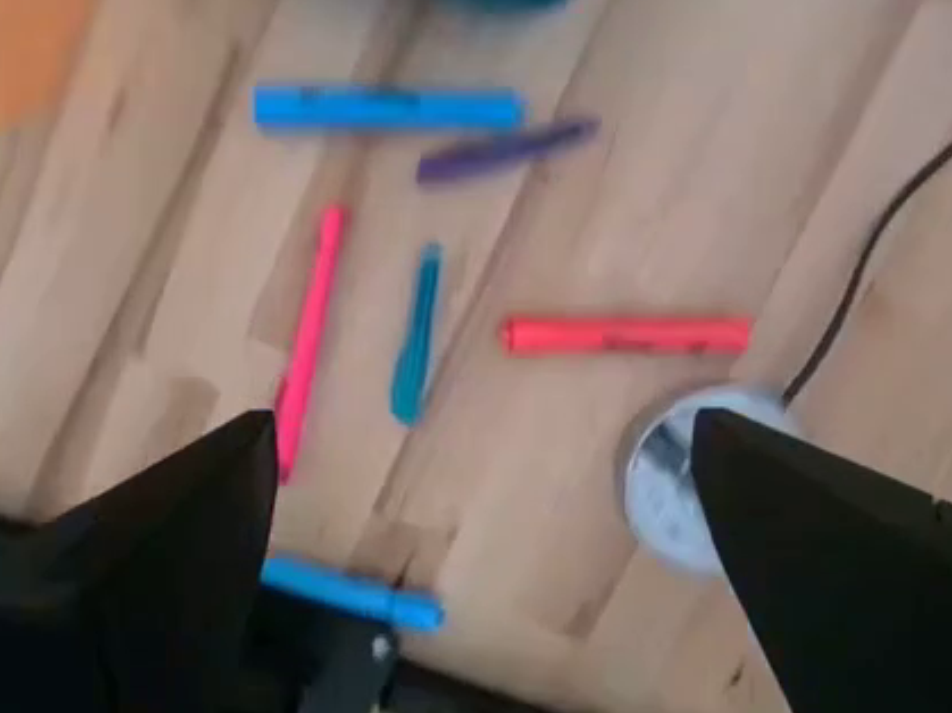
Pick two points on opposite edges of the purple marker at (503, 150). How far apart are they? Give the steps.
Real span ≈ 8.6 cm
Opposite edges: (419, 170), (596, 129)
Span in the image = √((596 − 419)² + (170 − 129)²) = 182 px
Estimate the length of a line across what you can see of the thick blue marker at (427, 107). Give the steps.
Real span ≈ 12.0 cm
Opposite edges: (253, 107), (523, 107)
Span in the image = 523 − 253 = 270 px
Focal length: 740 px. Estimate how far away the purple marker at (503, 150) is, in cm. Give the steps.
Depth = focal length × real span ÷ span in the image = 740 × 8.6 ÷ 182 = 35.0 cm
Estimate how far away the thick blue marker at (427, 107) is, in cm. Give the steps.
Depth = focal length × real span ÷ span in the image = 740 × 12.0 ÷ 270 = 32.9 cm
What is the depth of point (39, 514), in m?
0.37
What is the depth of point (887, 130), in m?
0.36
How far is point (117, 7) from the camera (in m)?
0.33
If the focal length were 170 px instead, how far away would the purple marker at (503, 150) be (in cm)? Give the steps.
Depth = focal length × real span ÷ span in the image = 170 × 8.6 ÷ 182 = 8.0 cm
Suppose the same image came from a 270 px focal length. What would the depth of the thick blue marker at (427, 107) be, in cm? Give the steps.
Depth = focal length × real span ÷ span in the image = 270 × 12.0 ÷ 270 = 12.0 cm
